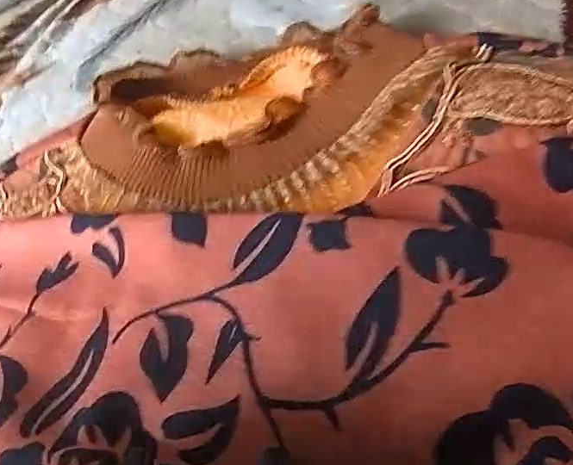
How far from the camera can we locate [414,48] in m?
0.194

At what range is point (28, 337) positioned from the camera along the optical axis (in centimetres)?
16.9

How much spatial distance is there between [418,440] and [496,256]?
0.166 ft

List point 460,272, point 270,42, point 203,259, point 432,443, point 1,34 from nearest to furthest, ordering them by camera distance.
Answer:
point 432,443 < point 460,272 < point 203,259 < point 270,42 < point 1,34

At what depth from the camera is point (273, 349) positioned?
0.447ft

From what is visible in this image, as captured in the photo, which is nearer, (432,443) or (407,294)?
(432,443)

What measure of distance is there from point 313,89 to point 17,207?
0.526 feet

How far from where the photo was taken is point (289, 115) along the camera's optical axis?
7.83 inches

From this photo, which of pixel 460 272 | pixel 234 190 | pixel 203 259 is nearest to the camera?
pixel 460 272

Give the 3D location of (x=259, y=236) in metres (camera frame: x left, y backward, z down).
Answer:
(0.008, -0.163, 0.001)

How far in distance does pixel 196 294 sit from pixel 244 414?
0.142ft

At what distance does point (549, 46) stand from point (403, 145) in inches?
3.09

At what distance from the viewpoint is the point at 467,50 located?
0.184m

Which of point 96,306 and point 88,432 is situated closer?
point 88,432

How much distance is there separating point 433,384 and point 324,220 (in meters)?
0.060

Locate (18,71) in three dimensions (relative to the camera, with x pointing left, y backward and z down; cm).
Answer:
(21.1, -38.2, -14.1)

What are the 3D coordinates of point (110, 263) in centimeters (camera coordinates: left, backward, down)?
(6.2, -18.1, 1.0)

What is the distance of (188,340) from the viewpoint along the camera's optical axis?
0.148m

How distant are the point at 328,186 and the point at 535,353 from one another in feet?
0.298

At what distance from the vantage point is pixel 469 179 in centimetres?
15.6

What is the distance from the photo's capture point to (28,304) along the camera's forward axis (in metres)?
0.182

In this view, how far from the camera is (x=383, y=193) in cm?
16.7

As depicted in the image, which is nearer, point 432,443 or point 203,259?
point 432,443
